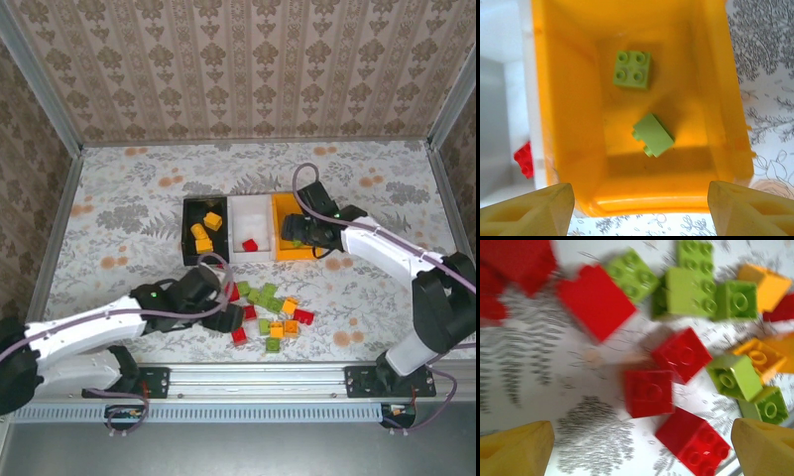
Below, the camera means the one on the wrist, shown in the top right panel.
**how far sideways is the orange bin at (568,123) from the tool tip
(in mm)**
left: 52

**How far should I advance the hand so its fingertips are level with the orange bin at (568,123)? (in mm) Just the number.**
58

